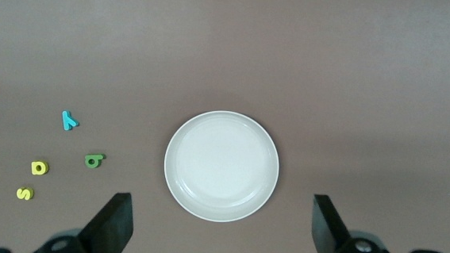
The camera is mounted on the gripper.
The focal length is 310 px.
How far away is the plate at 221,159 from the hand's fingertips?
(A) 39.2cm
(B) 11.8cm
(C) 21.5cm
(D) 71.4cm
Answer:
A
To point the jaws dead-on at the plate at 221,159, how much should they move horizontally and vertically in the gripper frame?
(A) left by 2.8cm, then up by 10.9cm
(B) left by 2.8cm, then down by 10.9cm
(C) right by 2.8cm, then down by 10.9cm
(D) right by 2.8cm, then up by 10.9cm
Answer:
B
